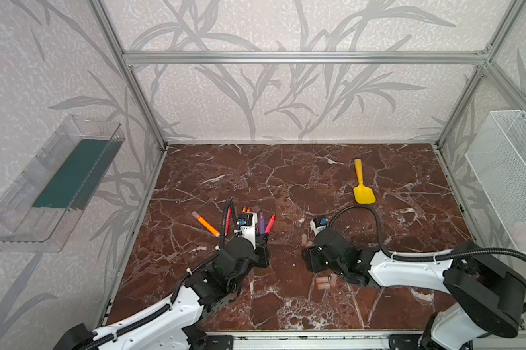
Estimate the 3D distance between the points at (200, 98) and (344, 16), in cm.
58.5
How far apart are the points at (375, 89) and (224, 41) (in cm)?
56.4
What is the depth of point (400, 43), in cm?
95.8
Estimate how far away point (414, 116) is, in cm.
119.2
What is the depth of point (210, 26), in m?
0.91
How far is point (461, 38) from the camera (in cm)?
94.2
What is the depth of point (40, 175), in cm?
68.0
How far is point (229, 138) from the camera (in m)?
1.27
